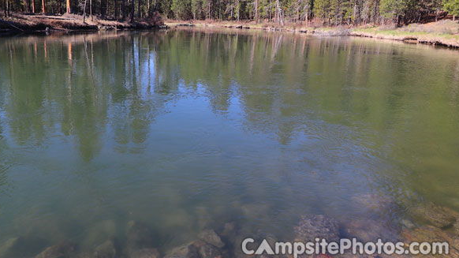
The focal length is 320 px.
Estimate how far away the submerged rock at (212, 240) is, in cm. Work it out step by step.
Endpoints: (202, 231), (224, 245)
Physical size ≈ 37.0 cm
Size in pixels = √((224 − 202)² + (245 − 231)²) = 26 px
Distance from the camera = focal length × physical size / size in pixels = 320 × 37.0 / 26 = 455.4 cm
